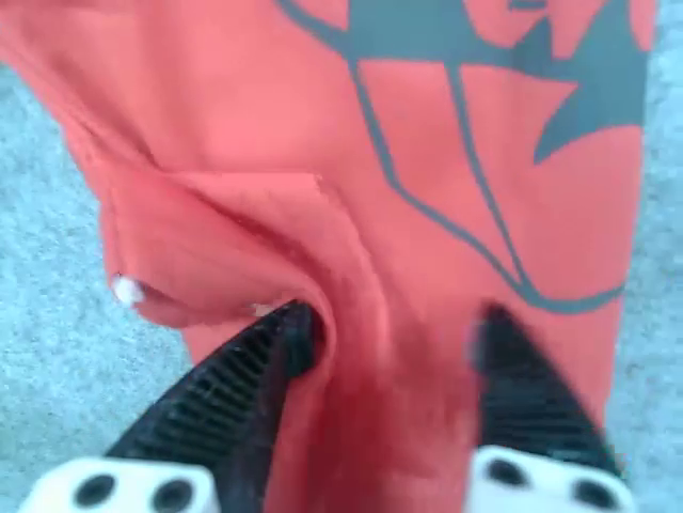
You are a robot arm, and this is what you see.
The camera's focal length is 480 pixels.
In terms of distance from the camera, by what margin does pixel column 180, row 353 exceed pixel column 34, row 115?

3.5 centimeters

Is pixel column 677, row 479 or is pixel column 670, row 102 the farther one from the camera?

pixel column 677, row 479

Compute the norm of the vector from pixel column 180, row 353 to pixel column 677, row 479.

17.7 centimeters

